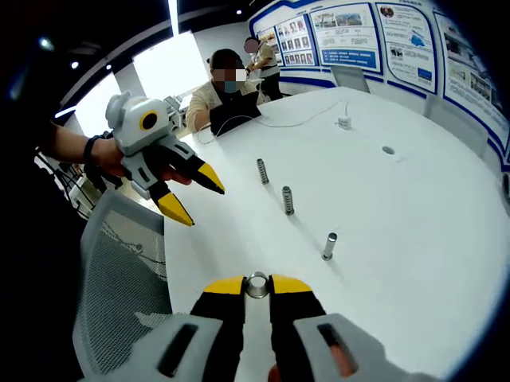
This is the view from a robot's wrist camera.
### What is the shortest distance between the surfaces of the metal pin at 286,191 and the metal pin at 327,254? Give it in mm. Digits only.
92

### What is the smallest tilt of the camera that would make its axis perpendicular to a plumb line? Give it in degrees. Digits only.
42

